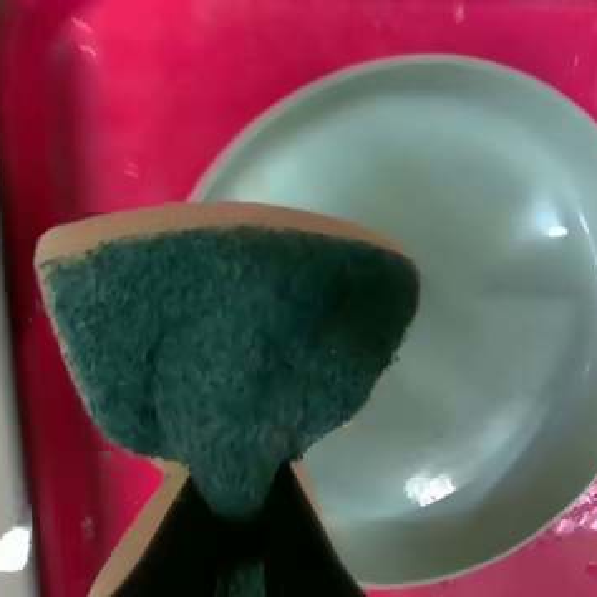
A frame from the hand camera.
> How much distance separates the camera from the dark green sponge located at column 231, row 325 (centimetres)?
8.3 cm, roughly.
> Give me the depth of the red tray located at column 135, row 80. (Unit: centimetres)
I'd estimate 17.7 cm.
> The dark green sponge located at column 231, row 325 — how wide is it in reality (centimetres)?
Probably around 5.0 cm.
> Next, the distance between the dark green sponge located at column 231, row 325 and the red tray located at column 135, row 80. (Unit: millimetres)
That's roughly 126 mm.
